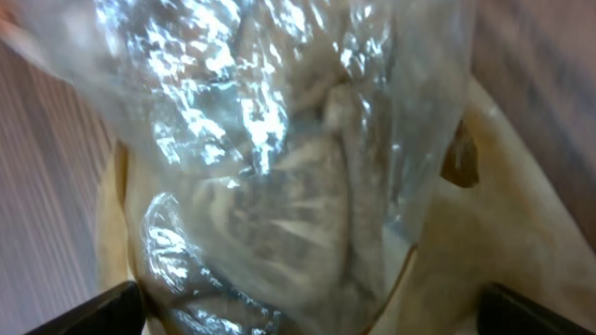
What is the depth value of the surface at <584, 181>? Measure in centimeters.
approx. 8.9cm
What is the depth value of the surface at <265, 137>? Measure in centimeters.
approx. 9.1cm
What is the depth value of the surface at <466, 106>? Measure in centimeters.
approx. 9.6cm
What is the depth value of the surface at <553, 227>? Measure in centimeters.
approx. 8.9cm
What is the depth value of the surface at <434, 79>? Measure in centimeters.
approx. 9.3cm
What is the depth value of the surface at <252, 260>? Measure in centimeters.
approx. 9.0cm
